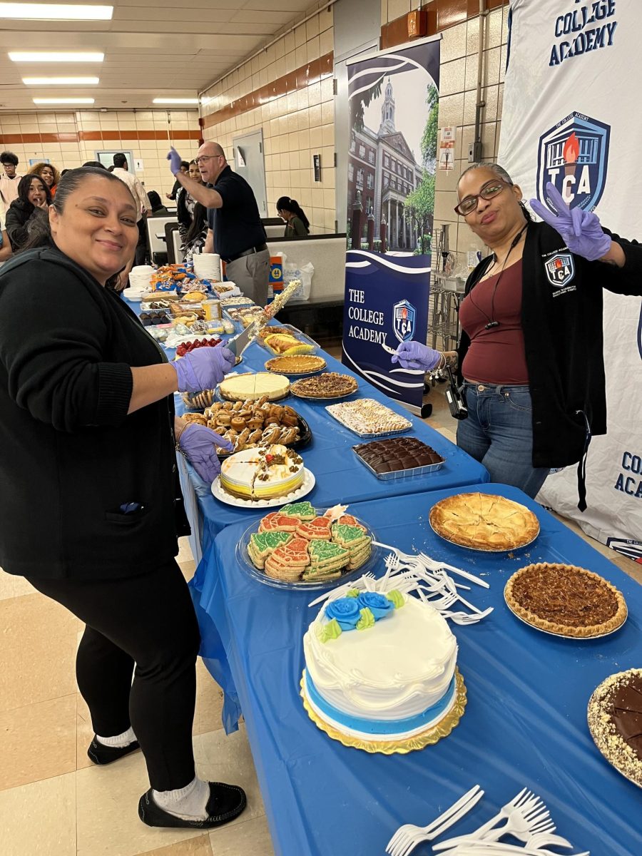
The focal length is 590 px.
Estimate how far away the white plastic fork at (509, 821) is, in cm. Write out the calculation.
Endpoints: (437, 855), (534, 795)
True span ≈ 15.3 cm
Apparent span = √((534 - 437)² + (855 - 795)²) = 114 px
Depth = focal length × true span / apparent span = 590 × 15.3 / 114 = 79.2 cm
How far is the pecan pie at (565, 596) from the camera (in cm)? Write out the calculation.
Endpoints: (504, 585), (627, 617)
True span ≈ 24.5 cm
Apparent span = √((627 - 504)² + (617 - 585)²) = 127 px
Depth = focal length × true span / apparent span = 590 × 24.5 / 127 = 113.8 cm
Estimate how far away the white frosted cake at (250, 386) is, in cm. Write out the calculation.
Endpoints: (218, 386), (290, 386)
True span ≈ 29.2 cm
Apparent span = 290 - 218 = 72 px
Depth = focal length × true span / apparent span = 590 × 29.2 / 72 = 239.3 cm
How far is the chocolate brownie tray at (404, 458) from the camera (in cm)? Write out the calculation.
Endpoints: (353, 447), (444, 460)
True span ≈ 27.9 cm
Apparent span = √((444 - 353)² + (460 - 447)²) = 92 px
Depth = focal length × true span / apparent span = 590 × 27.9 / 92 = 178.9 cm
